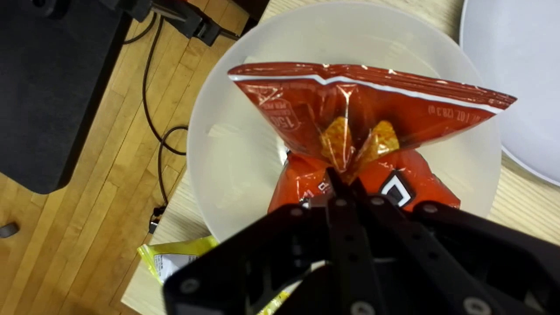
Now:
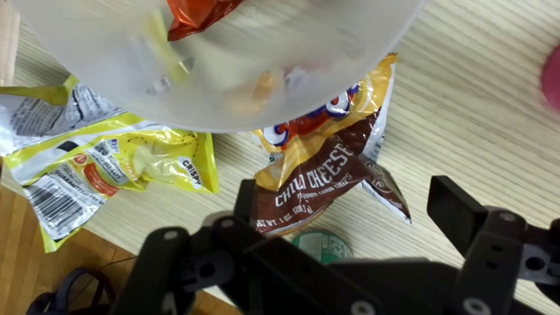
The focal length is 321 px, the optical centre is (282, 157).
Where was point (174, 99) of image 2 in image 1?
hidden
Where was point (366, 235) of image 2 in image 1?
out of view
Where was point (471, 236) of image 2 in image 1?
on the gripper
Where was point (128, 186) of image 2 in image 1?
out of view
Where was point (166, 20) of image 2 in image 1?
hidden
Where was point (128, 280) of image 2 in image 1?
on the gripper
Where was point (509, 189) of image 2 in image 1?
out of view
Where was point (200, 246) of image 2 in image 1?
on the gripper
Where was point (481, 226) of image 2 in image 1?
on the gripper
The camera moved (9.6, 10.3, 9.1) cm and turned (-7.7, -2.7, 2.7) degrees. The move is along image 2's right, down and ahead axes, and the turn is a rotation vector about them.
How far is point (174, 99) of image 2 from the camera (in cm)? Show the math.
Same point in image 1: hidden, so can't triangulate
Depth ≈ 17.3 cm
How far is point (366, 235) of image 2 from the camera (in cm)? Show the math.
Same point in image 1: out of view, so can't triangulate
Depth ≈ 25.2 cm
